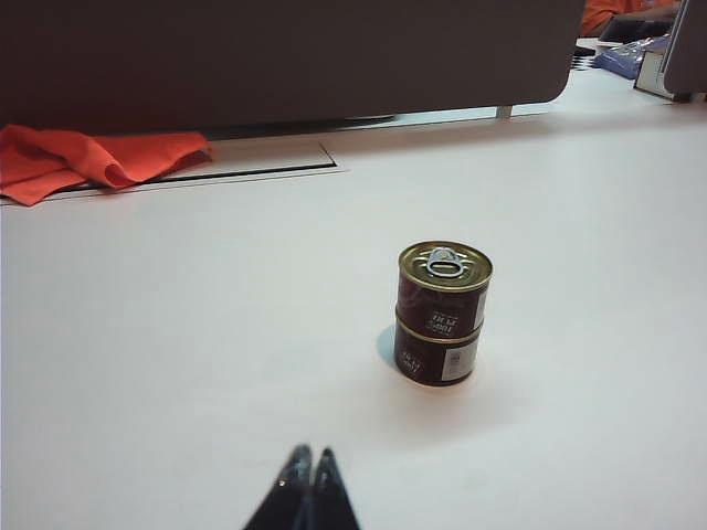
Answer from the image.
Of pixel (x=120, y=354) and pixel (x=462, y=294), which one is farther from the camera? -> pixel (x=120, y=354)
Please tell me whether pixel (x=451, y=204) or the white tabletop near (x=178, y=332) is farther from the camera. -> pixel (x=451, y=204)
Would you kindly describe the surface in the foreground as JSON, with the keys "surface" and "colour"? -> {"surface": "tabletop", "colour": "white"}
Which one's nearer, pixel (x=498, y=401) or pixel (x=208, y=258)? -> pixel (x=498, y=401)
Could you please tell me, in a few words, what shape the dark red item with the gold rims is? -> Short and cylindrical
whether the white label near (x=457, y=362) is farther from the viewer than pixel (x=262, y=112)
Write 1 for yes and 0 for no. -> 0
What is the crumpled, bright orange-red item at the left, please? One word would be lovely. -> Cloth
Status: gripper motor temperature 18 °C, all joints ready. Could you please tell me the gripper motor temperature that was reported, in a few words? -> 18 °C
